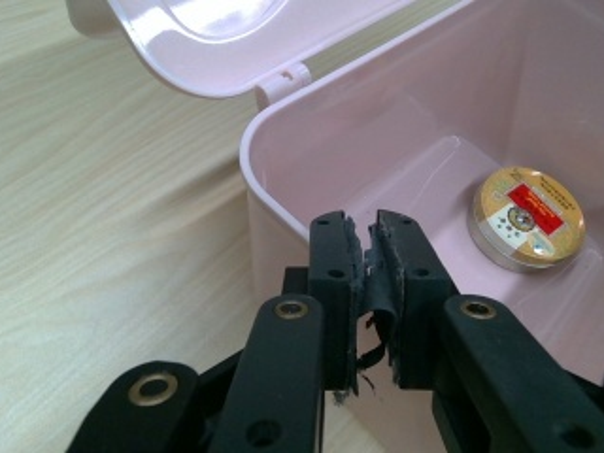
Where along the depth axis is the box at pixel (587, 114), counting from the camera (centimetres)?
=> 23.2 centimetres or so.
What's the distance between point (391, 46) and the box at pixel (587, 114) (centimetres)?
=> ~15.1 centimetres
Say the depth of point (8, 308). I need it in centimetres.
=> Estimated at 22.2 centimetres.
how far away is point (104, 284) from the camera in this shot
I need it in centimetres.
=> It's roughly 23.2 centimetres from the lens.
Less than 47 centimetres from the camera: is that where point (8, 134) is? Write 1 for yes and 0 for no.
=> 1
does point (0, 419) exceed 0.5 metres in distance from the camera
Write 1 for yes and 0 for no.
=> 0
